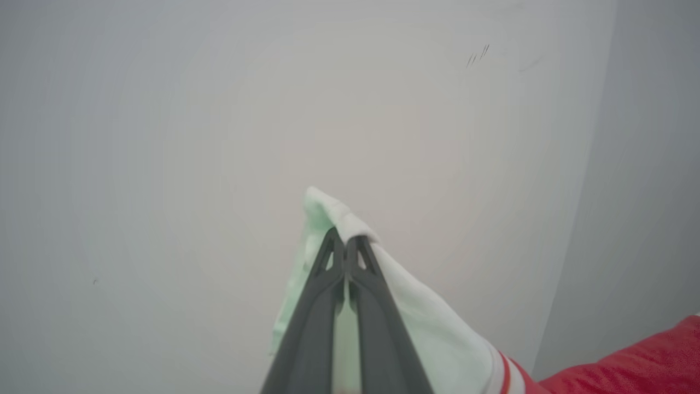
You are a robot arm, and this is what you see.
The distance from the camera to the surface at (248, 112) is 32.9 centimetres.
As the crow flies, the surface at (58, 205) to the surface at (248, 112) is 27.2 centimetres.
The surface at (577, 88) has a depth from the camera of 42.1 centimetres.
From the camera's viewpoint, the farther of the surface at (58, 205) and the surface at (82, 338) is the surface at (82, 338).
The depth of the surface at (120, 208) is 33.8 centimetres.
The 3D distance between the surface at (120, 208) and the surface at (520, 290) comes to 66.0 centimetres.
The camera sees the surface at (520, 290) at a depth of 49.8 centimetres.
